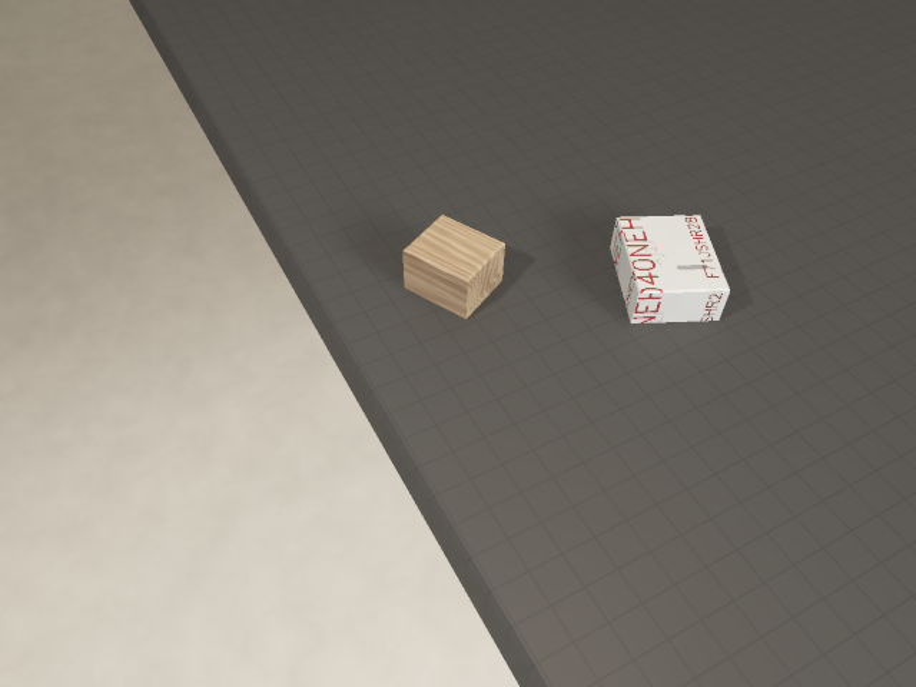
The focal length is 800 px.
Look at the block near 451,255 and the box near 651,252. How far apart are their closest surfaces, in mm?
59 mm
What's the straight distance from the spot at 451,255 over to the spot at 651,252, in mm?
96 mm
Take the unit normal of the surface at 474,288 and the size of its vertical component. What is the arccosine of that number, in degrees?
90°
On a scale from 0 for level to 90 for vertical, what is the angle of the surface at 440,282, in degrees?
90°
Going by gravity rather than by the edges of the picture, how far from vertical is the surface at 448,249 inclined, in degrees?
90°
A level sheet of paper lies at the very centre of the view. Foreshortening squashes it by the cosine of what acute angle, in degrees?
41°
